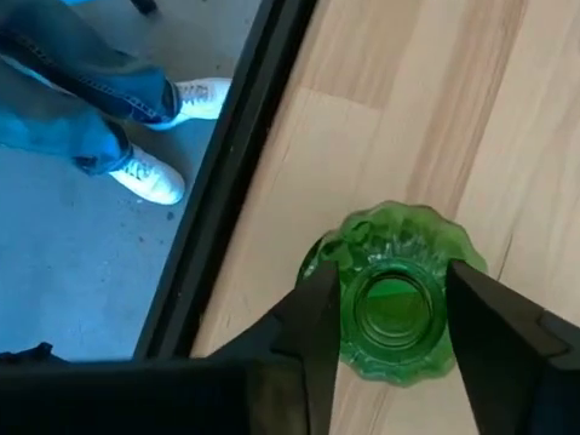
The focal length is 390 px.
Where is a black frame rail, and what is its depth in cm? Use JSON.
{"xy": [189, 275], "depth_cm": 18.9}
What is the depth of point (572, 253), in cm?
16.8
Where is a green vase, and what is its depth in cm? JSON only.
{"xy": [391, 247], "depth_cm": 10.8}
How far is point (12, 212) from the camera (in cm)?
91.4
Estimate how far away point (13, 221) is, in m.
0.912
